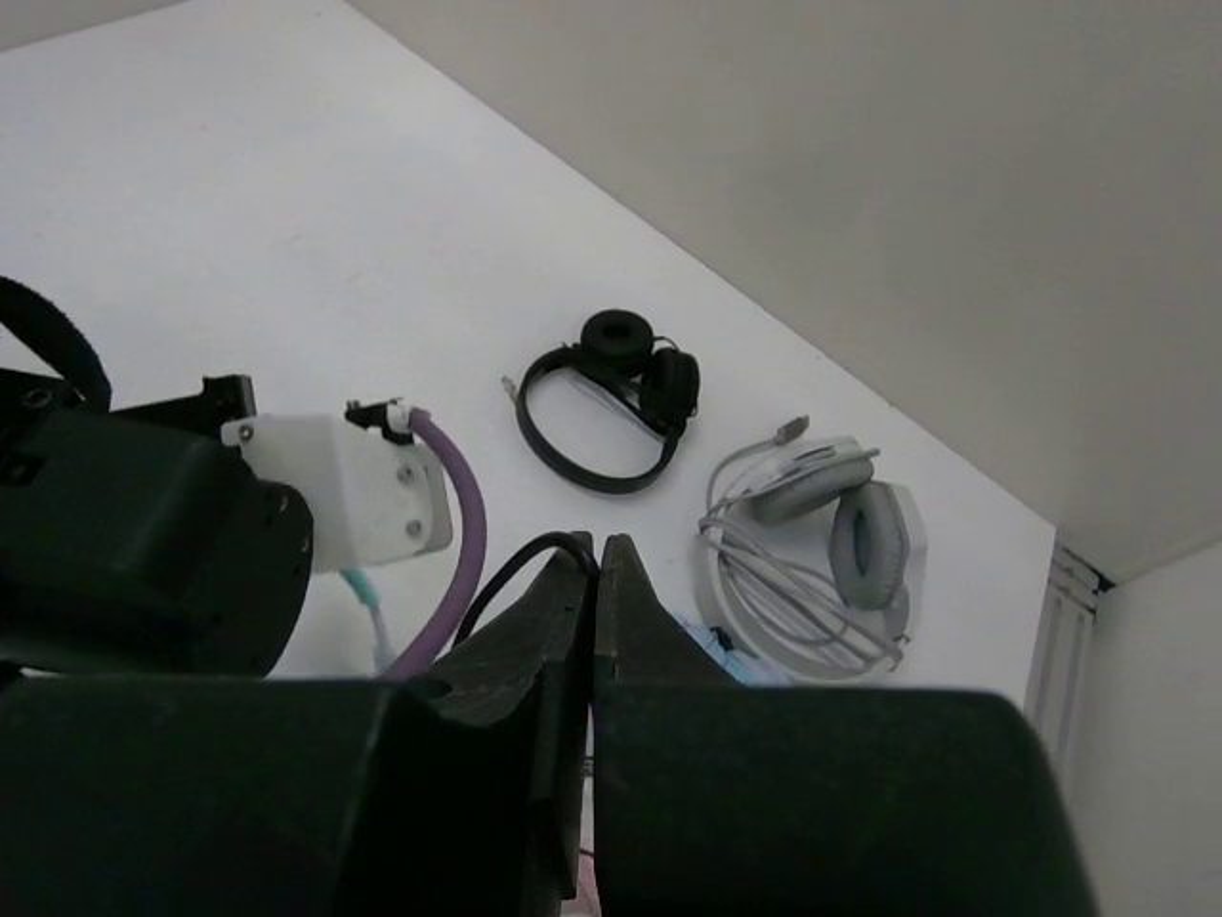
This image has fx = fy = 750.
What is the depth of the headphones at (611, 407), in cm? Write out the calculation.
True span ≈ 16.0 cm
Endpoints: (542, 459), (684, 353)
Span in pixels = √((684 − 542)² + (459 − 353)²) = 177 px
Depth = focal length × true span / span in pixels = 750 × 16.0 / 177 = 67.8 cm
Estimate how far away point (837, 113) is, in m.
0.669
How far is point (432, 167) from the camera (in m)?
0.779
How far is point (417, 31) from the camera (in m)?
0.849
